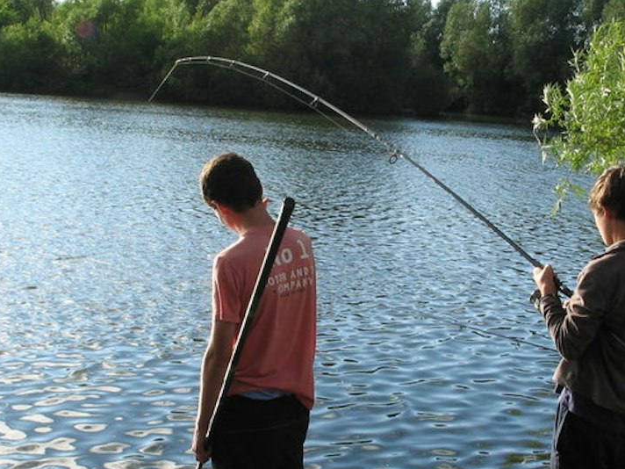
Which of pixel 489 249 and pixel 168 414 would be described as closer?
pixel 168 414

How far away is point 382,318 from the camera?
15677mm

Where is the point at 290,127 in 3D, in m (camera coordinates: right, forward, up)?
(-1.18, 59.97, 5.67)

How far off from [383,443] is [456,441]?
727mm

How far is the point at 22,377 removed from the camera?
1177 centimetres

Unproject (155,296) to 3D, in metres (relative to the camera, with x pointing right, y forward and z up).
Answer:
(-2.26, 16.32, -0.90)

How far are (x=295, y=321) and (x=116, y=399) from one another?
22.4ft

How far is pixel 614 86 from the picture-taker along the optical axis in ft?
31.0

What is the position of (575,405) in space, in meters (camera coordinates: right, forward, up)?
(1.11, 4.67, -0.72)

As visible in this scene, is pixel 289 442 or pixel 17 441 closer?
pixel 289 442

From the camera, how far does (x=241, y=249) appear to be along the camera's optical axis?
456 cm

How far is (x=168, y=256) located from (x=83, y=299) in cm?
405

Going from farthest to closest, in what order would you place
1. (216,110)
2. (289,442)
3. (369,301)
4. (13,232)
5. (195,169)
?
1. (216,110)
2. (195,169)
3. (13,232)
4. (369,301)
5. (289,442)

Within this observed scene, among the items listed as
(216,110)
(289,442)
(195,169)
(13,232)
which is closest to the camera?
(289,442)

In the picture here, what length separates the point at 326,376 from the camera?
1240cm

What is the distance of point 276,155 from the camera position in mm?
43331

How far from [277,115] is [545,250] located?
1916 inches

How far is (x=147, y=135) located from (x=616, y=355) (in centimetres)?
4504

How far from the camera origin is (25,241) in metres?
20.4

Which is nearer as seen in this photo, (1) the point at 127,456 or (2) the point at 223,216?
(2) the point at 223,216

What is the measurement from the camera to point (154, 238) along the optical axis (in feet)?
71.5

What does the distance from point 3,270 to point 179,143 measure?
28.4 meters

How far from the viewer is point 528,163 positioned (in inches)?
1887
